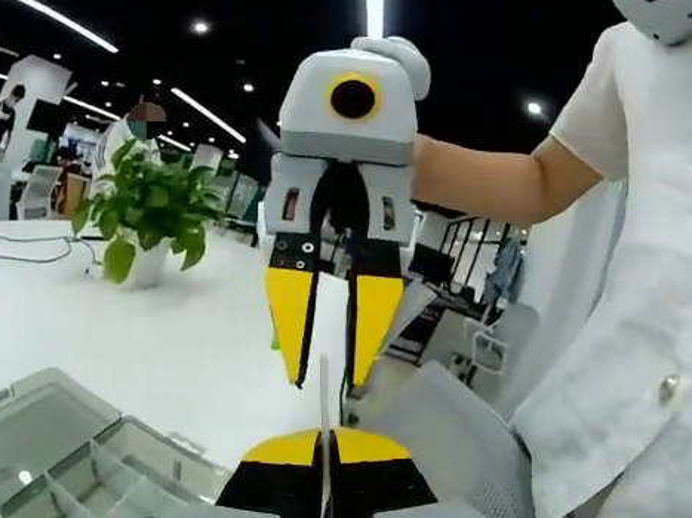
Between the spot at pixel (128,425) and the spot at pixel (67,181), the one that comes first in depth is the spot at pixel (128,425).
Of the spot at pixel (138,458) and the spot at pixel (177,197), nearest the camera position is the spot at pixel (138,458).
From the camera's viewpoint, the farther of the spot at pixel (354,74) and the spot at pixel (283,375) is the spot at pixel (283,375).
